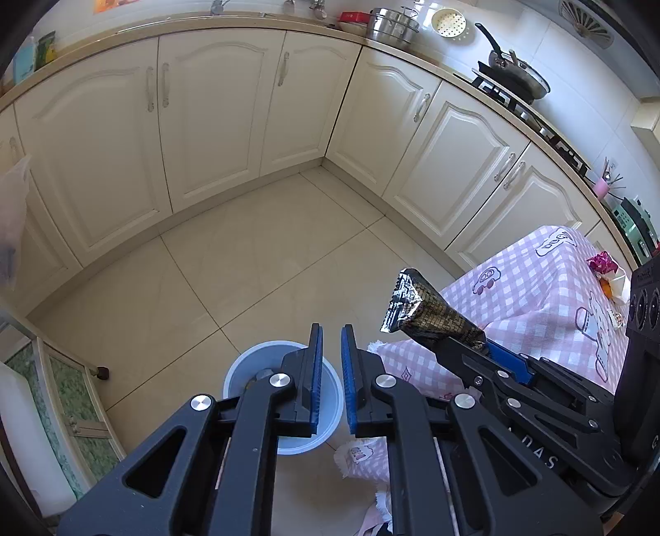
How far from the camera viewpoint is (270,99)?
76.6 centimetres

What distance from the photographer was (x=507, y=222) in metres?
0.823

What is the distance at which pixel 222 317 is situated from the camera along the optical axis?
2.479ft

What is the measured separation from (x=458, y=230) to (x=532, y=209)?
355 mm

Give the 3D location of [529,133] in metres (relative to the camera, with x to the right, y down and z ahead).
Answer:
(0.691, -0.468, 0.586)

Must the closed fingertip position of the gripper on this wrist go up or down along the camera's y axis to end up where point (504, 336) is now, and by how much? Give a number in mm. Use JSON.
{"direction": "down", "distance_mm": 38}

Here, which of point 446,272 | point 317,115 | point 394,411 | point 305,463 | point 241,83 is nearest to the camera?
point 394,411

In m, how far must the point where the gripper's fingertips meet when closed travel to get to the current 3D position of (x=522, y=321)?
0.216

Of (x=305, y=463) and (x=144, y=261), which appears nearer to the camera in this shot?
(x=305, y=463)

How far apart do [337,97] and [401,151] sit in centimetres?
39.7

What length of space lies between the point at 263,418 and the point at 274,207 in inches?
43.28

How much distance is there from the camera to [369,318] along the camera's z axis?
2.971 feet

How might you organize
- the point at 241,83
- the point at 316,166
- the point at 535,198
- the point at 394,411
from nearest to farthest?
the point at 394,411 < the point at 241,83 < the point at 535,198 < the point at 316,166

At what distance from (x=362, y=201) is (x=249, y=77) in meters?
0.833

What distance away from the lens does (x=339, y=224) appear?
3.737ft

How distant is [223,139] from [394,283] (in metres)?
0.867

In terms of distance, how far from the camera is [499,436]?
0.049 metres

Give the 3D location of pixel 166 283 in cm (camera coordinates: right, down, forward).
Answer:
(-56.5, 5.3, 75.2)

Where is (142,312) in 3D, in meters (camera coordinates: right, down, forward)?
(-0.621, 0.146, 0.667)

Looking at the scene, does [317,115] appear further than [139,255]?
Yes

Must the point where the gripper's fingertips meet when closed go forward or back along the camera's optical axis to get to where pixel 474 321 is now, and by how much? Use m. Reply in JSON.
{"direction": "forward", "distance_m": 0.210}

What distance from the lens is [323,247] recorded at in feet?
3.402

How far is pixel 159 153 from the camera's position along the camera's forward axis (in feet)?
1.968

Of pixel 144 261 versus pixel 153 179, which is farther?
pixel 144 261

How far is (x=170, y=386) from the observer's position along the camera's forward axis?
579 mm

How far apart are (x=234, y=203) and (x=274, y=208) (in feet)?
0.600

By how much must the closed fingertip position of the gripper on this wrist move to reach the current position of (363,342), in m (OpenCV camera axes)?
(0.115, 0.220, 0.713)
